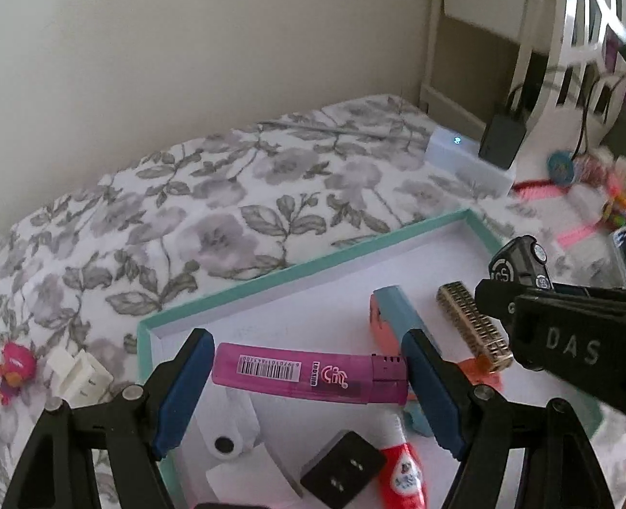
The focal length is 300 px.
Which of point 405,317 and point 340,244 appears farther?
point 340,244

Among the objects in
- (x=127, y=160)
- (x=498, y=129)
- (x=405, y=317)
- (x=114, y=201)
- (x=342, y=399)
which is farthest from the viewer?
(x=127, y=160)

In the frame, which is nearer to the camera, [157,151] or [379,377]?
[379,377]

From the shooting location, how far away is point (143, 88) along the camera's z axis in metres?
0.32

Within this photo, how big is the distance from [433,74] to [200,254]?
523 millimetres

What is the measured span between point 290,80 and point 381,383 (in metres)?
0.45

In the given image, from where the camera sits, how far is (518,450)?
140 millimetres

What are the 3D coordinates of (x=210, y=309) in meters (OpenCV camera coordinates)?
(-0.074, 0.040, 0.204)

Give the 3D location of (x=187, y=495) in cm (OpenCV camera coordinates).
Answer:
(-8.2, 16.2, 13.6)

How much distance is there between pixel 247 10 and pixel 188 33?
0.09 meters

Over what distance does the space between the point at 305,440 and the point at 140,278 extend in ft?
0.64

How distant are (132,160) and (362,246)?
37.7 cm

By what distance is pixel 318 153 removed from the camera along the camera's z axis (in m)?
0.34

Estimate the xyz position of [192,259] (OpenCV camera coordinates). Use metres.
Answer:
(-0.106, 0.004, 0.248)

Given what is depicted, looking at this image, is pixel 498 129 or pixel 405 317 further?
pixel 498 129

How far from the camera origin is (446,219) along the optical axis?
0.790 ft

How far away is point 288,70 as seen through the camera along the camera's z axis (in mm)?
392

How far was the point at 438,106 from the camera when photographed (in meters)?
0.47

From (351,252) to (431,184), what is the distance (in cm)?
15.6

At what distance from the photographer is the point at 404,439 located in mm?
146

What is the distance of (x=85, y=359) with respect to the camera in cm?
17.3

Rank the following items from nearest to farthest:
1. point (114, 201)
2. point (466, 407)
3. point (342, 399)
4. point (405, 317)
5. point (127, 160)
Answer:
point (466, 407) → point (342, 399) → point (405, 317) → point (114, 201) → point (127, 160)

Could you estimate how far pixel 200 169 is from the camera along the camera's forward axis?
33.1 centimetres
